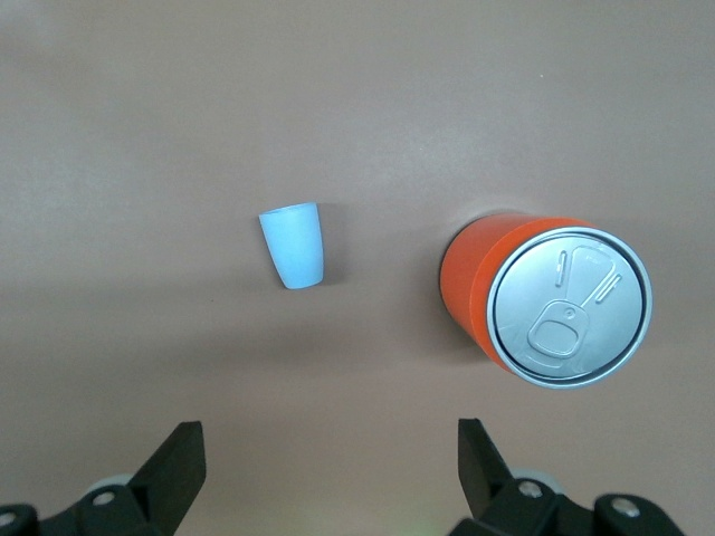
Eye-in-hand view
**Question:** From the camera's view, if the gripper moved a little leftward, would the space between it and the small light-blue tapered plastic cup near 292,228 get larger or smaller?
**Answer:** Smaller.

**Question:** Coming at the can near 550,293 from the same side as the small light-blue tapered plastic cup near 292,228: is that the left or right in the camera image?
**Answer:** Left.

